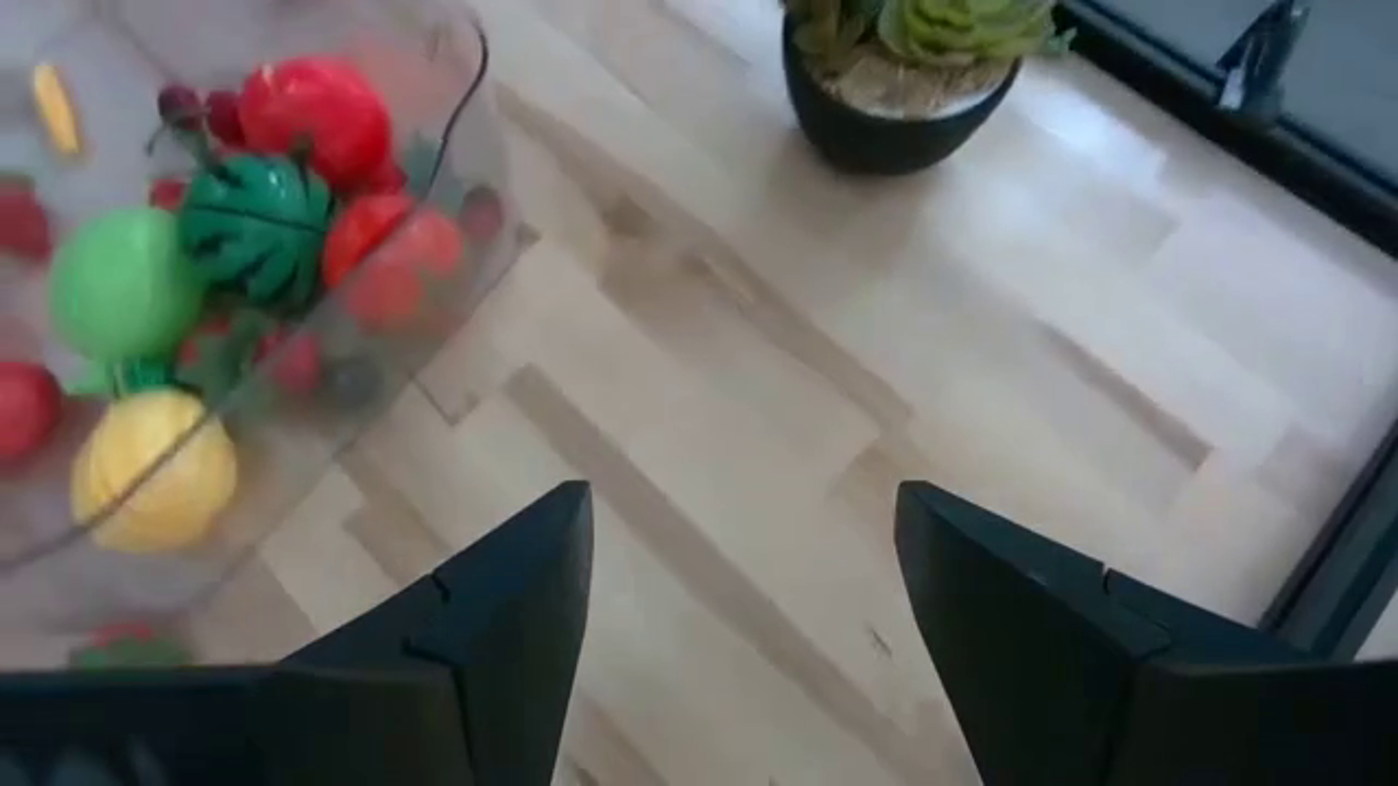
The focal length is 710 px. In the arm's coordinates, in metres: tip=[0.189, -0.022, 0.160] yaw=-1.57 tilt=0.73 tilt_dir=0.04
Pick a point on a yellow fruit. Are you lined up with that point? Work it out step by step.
Yellow fruit: pixel (162, 516)
Where the gripper would land if it went straight down: (742, 604)
Error right in the picture: about -0.205 m
Error up in the picture: about 0.026 m
Picture right, in the arm's axes = (cos(yaw), sin(yaw)) = (cos(-1.57), sin(-1.57)) = (0.001, -1.000)
Picture up, in the arm's axes = (-sin(yaw), cos(yaw)) = (1.000, 0.001)
Move = error right * picture right + error up * picture up = -0.205 * (0.001, -1.000) + 0.026 * (1.000, 0.001) = (0.026, 0.205) m
Goal = tip + move = (0.189, -0.022) + (0.026, 0.205) = (0.215, 0.183) m
Distance to move = sqrt(0.026^2 + 0.205^2) = 0.207 m
Lined up (within 0.02 m)? 0.207 >= 0.02, so no
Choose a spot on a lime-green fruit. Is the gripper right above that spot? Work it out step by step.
Lime-green fruit: pixel (123, 276)
Where the gripper would land if it went straight down: (742, 604)
Error right in the picture: about -0.240 m
Error up in the picture: about 0.118 m
Picture right, in the arm's axes = (cos(yaw), sin(yaw)) = (cos(-1.57), sin(-1.57)) = (0.001, -1.000)
Picture up, in the arm's axes = (-sin(yaw), cos(yaw)) = (1.000, 0.001)
Move = error right * picture right + error up * picture up = -0.240 * (0.001, -1.000) + 0.118 * (1.000, 0.001) = (0.118, 0.240) m
Goal = tip + move = (0.189, -0.022) + (0.118, 0.240) = (0.307, 0.218) m
Distance to move = sqrt(0.118^2 + 0.240^2) = 0.267 m
Lined up (within 0.02 m)? 0.267 >= 0.02, so no
